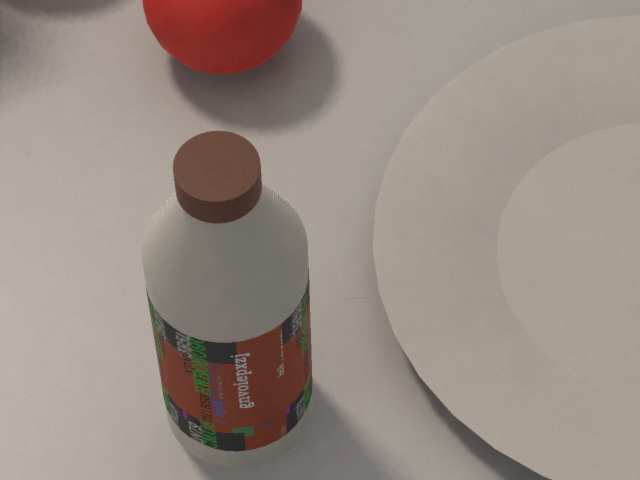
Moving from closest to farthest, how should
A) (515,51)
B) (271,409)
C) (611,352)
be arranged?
(271,409) < (611,352) < (515,51)

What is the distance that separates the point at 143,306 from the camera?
82.1 cm

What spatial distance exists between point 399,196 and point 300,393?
0.118 metres

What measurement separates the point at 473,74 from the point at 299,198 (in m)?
0.098

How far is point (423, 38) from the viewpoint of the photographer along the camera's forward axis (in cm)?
90.2

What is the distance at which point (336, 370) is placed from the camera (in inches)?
31.58

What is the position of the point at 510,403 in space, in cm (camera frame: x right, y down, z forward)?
(7.7, 6.6, 77.8)

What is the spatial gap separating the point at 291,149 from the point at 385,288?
9.5 cm

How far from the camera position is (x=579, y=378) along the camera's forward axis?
0.794m

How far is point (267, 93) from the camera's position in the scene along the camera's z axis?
0.885 meters

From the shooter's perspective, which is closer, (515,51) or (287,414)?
(287,414)

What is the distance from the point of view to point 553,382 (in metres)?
0.789

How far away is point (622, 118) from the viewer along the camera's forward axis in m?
0.868

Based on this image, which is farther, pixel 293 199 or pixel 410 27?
pixel 410 27

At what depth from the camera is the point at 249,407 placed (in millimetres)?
737

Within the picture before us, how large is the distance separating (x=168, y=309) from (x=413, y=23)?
0.269 m

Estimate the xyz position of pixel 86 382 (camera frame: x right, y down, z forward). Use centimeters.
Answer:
(-9.7, 5.9, 80.0)
